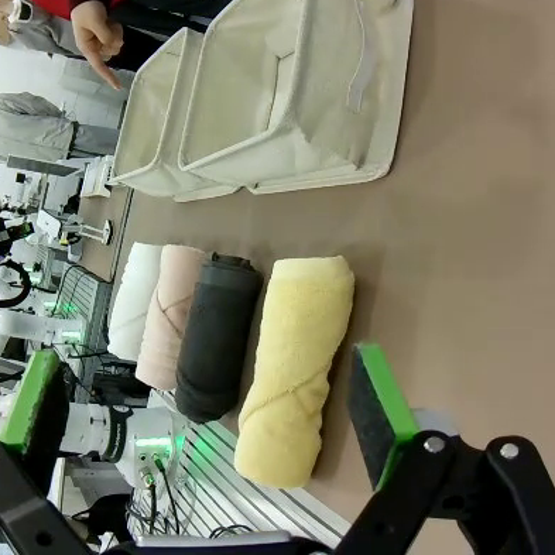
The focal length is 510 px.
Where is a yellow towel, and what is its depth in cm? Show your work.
Position in the image: (297, 365)
Edges: (255, 360), (328, 376)
Size in the image = √((328 − 255)² + (376 − 360)²) = 75 px
Real size ≈ 7.0 cm
Depth = focal length × real size / size in the image = 510 × 7.0 / 75 = 47.6 cm
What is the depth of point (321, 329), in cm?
43.8
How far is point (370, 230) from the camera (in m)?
0.490
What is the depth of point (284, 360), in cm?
44.6
